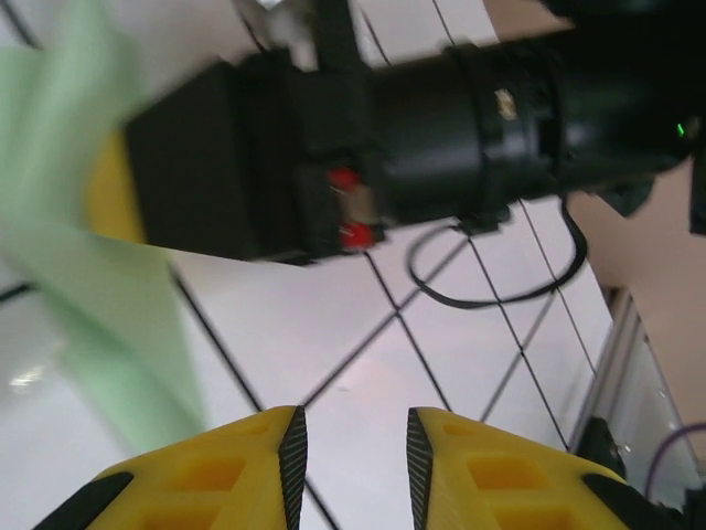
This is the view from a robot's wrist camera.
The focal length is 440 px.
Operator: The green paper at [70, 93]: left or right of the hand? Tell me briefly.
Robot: Compared with the jaws, the green paper at [70, 93] is off to the left.
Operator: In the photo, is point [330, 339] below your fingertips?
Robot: No.
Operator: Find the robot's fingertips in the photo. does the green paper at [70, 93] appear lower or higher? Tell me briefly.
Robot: The green paper at [70, 93] is higher in the photo.
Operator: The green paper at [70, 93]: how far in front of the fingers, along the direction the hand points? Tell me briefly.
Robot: The axial distance from the jaws to the green paper at [70, 93] is 10.1cm.
